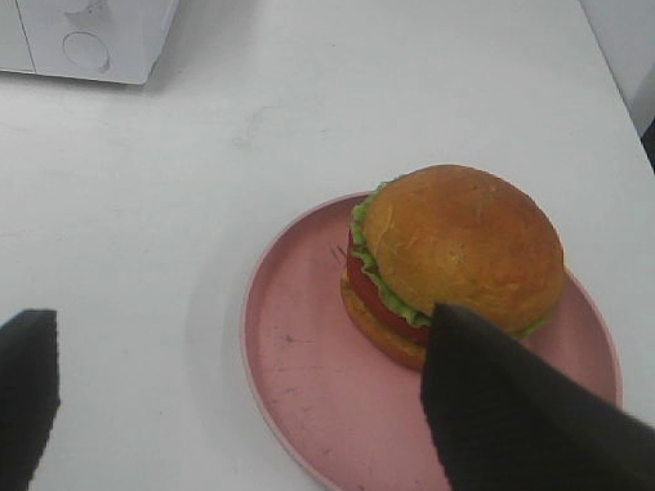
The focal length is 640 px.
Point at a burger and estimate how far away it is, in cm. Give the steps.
Position in the image: (454, 258)
Edge pixels: (342, 293), (554, 228)
Size in the image = sqrt((554 - 342)^2 + (293 - 228)^2) = 222 px
True size ≈ 12.2 cm
Depth = focal length * true size / size in the image = 640 * 12.2 / 222 = 35.2 cm
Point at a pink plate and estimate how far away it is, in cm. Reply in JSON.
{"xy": [307, 379], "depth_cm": 37.6}
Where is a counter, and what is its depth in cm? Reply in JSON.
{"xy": [89, 226], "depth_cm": 45.1}
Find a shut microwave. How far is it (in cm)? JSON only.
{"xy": [89, 18], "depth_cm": 48.3}
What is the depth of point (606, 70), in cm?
58.2
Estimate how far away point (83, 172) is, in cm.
48.4
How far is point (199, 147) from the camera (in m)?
0.504
